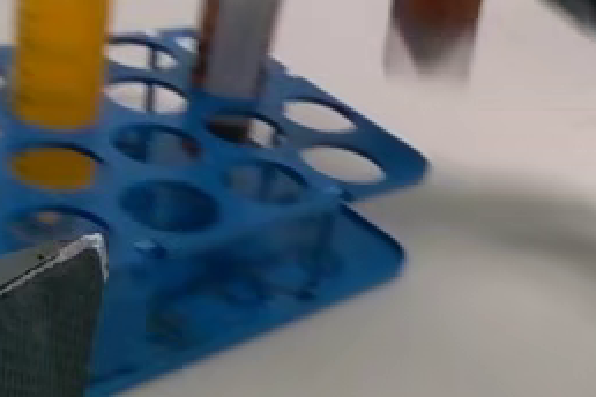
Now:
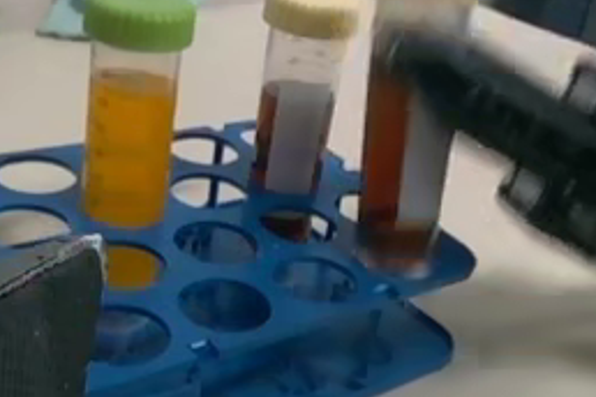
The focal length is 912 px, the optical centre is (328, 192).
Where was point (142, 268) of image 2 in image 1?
[79, 169]
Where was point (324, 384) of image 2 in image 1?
[274, 295]
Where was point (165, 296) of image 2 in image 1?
[105, 197]
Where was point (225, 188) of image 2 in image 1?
[163, 92]
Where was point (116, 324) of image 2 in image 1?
[53, 224]
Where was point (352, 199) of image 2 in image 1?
[298, 105]
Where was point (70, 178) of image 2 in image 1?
out of view
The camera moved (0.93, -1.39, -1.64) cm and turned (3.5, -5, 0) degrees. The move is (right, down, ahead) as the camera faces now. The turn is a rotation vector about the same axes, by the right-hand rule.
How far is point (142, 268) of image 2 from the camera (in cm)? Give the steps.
In image 1: (79, 169)
Lens distortion: small
Corrected for the turn = (79, 169) rotated by (-3.5, 5, 0) degrees = (163, 225)
Shift in y = 225 − 268 = -43 px
Pixels from centre = 225 − 192 = 33 px
Depth = (focal length × move down − pixels from centre × move ahead) / shift = (912 × (-1.39) − 33 × (-1.64)) / (-43) = (-1267.68 − (-54.12)) / (-43) = -1213.56 / (-43) = 28.2 cm
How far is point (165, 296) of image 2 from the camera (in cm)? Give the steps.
In image 1: (105, 197)
Lens distortion: small
Corrected for the turn = (105, 197) rotated by (-3.5, 5, 0) degrees = (187, 252)
Shift in y = 252 − 296 = -44 px
Pixels from centre = 252 − 192 = 60 px
Depth = (focal length × move down − pixels from centre × move ahead) / shift = (912 × (-1.39) − 60 × (-1.64)) / (-44) = (-1267.68 − (-98.4)) / (-44) = -1169.28 / (-44) = 26.6 cm
